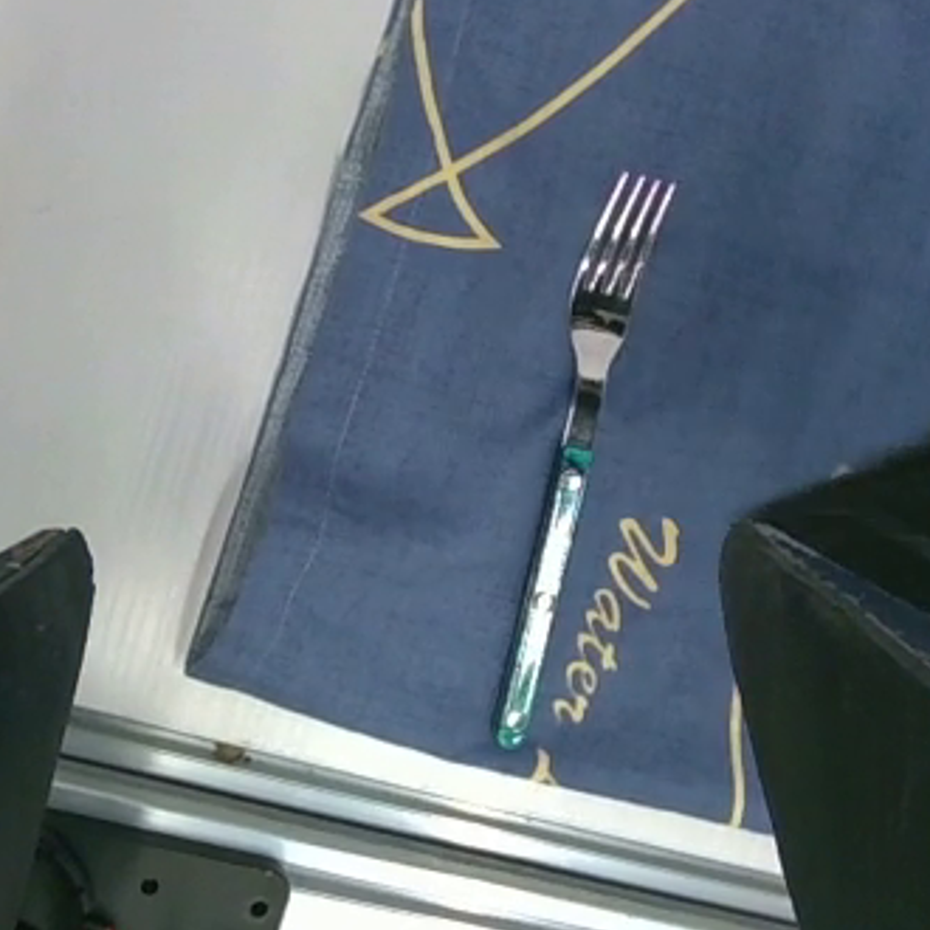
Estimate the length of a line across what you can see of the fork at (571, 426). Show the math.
Physical span ≈ 19.5 cm
Endpoints: (501, 688), (639, 177)
Span in the image = √((639 − 501)² + (688 − 177)²) = 529 px
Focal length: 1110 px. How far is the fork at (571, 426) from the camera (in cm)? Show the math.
Distance from the camera = focal length × physical span / span in the image = 1110 × 19.5 / 529 = 40.9 cm
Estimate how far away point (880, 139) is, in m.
0.42
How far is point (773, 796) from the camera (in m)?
0.13
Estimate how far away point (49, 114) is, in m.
0.36
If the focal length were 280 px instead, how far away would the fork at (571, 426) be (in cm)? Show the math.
Distance from the camera = focal length × physical span / span in the image = 280 × 19.5 / 529 = 10.3 cm
